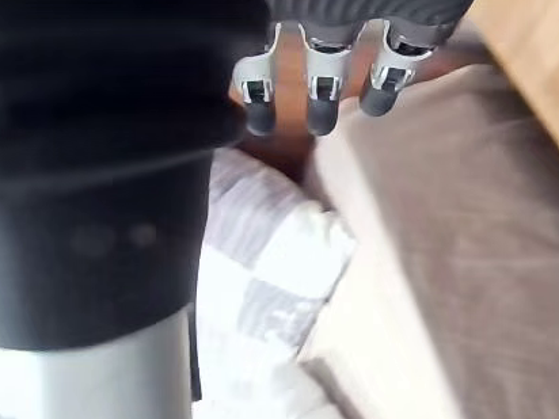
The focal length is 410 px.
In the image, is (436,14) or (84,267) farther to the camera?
(436,14)

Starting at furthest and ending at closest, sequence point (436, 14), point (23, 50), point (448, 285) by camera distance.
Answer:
point (448, 285)
point (436, 14)
point (23, 50)

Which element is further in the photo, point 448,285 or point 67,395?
point 448,285

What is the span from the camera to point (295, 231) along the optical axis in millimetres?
609

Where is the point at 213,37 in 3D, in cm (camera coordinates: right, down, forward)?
(-0.9, -2.4, 5.7)

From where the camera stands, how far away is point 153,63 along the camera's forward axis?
55 millimetres

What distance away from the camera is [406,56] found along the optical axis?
12.2 centimetres

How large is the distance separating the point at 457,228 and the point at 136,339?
1.463ft

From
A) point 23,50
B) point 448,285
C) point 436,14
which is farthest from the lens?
point 448,285

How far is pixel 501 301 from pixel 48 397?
1.372 ft

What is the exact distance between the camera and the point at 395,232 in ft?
1.501

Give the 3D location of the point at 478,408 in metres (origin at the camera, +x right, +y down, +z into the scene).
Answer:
(0.162, 0.162, 0.333)

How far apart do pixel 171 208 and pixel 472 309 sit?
15.54 inches

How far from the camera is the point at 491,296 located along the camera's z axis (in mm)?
399

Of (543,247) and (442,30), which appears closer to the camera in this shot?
(442,30)

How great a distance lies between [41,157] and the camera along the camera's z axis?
51 millimetres

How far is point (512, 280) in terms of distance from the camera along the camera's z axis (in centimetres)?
40.8

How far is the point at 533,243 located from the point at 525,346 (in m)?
0.114

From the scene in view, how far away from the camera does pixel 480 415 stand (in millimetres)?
331

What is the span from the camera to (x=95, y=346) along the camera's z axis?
65 mm

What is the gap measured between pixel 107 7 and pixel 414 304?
1.310ft

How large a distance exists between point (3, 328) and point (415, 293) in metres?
0.392

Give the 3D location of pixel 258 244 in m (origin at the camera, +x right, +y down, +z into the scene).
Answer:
(-0.032, 0.055, 0.635)
